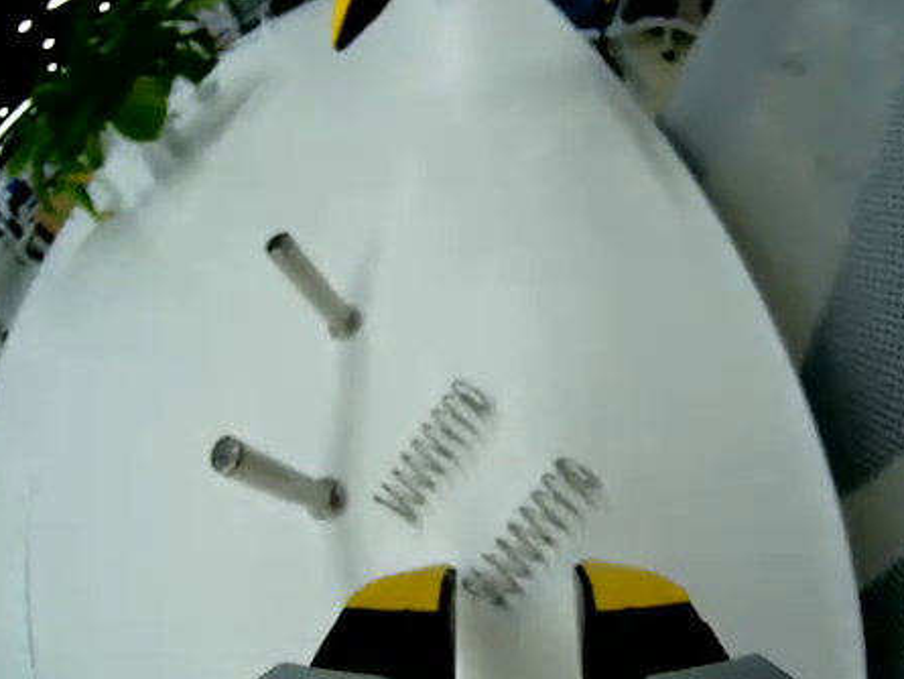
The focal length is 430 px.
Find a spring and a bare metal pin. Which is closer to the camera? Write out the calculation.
Spring: pixel (449, 431), depth ≈ 15.4 cm
Bare metal pin: pixel (342, 320), depth ≈ 18.1 cm
Comparison: 15.4 < 18.1
Answer: spring
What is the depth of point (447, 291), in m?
0.19
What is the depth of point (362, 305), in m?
0.19
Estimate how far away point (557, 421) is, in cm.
14.8
